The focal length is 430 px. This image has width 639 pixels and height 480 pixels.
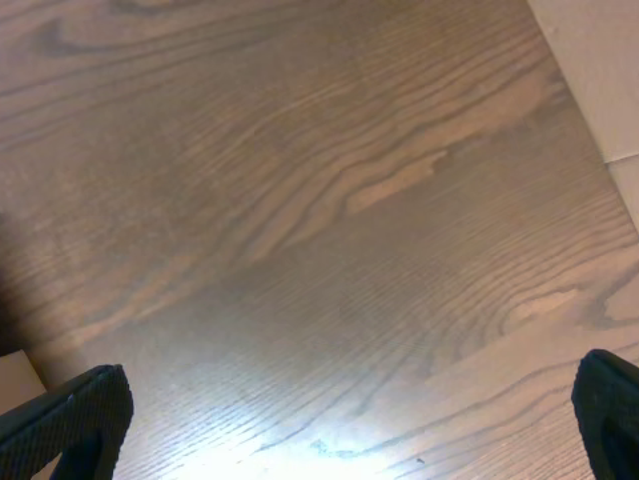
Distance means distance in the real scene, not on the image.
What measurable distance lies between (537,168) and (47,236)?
0.49 metres

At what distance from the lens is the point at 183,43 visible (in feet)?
1.38

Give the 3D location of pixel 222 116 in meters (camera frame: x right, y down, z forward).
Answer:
(-0.093, -0.119, 0.421)

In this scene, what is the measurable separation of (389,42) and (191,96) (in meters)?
0.20

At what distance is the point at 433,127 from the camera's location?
0.43 m

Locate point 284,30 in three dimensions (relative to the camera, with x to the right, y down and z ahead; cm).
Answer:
(-3.5, -20.8, 42.7)

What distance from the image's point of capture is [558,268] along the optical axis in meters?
0.44

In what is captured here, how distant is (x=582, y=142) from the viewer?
44.7cm

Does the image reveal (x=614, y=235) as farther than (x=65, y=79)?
Yes

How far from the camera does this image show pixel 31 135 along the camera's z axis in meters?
0.41

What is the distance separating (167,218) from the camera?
414mm

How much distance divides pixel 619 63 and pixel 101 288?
525 mm

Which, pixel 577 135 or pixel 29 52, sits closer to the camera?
pixel 29 52

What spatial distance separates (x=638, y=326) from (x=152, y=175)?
52.3cm

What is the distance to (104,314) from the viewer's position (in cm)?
40.7

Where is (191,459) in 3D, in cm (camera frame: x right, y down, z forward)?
(-12.0, 20.6, 40.9)

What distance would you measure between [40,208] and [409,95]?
1.213 ft

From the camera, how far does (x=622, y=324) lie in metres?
0.44

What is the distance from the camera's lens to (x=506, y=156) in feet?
1.44

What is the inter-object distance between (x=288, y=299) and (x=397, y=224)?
0.13 meters
